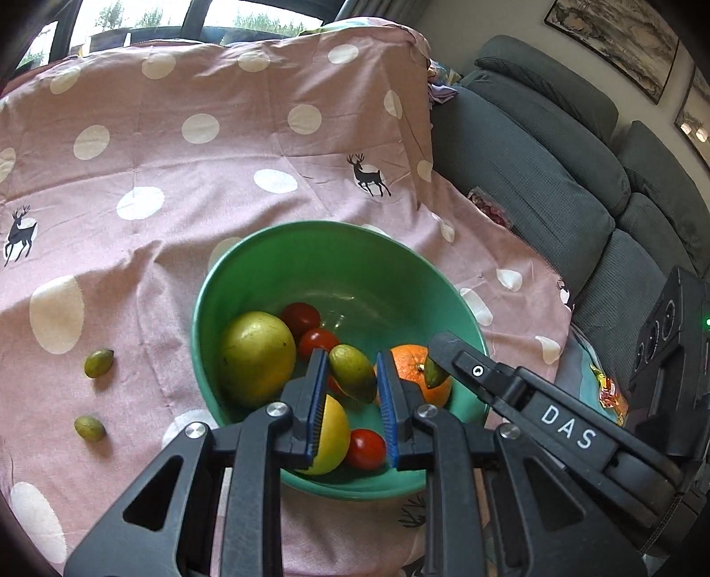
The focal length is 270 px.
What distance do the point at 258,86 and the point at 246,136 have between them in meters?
0.122

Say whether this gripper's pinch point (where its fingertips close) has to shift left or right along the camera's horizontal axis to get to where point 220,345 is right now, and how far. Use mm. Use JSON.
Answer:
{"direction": "left", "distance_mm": 85}

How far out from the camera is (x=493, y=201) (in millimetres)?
538

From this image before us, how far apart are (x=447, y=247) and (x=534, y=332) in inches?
8.98

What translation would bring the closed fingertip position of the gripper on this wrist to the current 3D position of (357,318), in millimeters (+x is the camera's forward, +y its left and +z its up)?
(126, -2, 8)

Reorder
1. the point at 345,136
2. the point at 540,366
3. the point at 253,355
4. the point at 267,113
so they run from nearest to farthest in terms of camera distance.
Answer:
1. the point at 253,355
2. the point at 540,366
3. the point at 267,113
4. the point at 345,136

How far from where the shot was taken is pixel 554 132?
55.4 centimetres

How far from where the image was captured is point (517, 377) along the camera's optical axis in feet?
0.243

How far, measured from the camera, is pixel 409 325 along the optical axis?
0.255 metres

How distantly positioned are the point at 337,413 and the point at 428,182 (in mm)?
551

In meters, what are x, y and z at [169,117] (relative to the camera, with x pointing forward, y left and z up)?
(0.304, 0.311, 0.287)

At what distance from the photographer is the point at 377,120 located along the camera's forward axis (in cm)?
47.1

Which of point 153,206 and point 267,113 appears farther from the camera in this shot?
point 267,113

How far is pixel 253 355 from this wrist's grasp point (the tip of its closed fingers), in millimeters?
65

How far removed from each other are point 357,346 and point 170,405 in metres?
0.164

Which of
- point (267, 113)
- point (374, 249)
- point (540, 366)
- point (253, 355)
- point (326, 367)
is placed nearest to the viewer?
point (326, 367)

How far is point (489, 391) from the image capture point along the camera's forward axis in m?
0.089

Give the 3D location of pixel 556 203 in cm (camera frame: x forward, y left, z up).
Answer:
(51.2, -49.4, 21.6)

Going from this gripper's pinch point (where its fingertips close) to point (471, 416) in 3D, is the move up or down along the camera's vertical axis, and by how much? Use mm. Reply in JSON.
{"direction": "down", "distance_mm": 53}

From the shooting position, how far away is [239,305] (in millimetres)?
188

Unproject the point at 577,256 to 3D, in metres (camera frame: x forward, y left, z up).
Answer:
(0.493, -0.536, 0.083)

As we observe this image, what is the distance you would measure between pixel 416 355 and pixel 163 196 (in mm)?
339

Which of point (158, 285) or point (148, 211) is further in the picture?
point (148, 211)

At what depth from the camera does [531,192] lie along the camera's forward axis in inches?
21.03

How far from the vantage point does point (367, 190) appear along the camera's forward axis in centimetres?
48.0

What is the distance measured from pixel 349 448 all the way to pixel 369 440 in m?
0.015

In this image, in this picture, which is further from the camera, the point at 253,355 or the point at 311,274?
the point at 311,274
